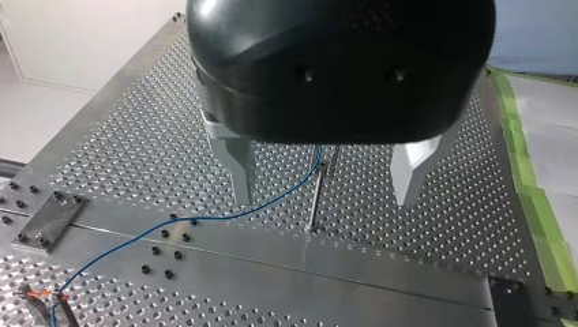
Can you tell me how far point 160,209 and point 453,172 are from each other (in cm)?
49.4

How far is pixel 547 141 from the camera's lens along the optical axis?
83.0cm

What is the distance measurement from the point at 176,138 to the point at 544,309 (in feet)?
2.014

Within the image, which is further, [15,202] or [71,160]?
[71,160]

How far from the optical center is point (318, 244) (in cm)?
58.6

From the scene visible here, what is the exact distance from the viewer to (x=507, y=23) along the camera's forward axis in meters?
1.137

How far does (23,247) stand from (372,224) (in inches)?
18.73

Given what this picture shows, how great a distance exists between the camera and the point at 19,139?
168.6 centimetres

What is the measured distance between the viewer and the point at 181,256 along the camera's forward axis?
21.68 inches

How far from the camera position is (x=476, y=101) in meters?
0.914

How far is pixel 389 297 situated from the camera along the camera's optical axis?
53.5 cm

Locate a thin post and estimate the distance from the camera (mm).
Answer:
(316, 198), 565 mm

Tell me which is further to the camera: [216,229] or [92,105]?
[92,105]

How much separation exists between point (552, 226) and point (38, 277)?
73.7 cm

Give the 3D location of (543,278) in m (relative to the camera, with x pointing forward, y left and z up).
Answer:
(0.579, -0.348, -0.143)

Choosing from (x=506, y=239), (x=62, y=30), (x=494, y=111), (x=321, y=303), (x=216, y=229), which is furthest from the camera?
(x=62, y=30)

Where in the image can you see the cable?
(205,218)

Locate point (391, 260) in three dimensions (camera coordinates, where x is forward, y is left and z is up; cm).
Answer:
(57.8, -13.7, -11.8)

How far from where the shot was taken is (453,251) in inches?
23.64
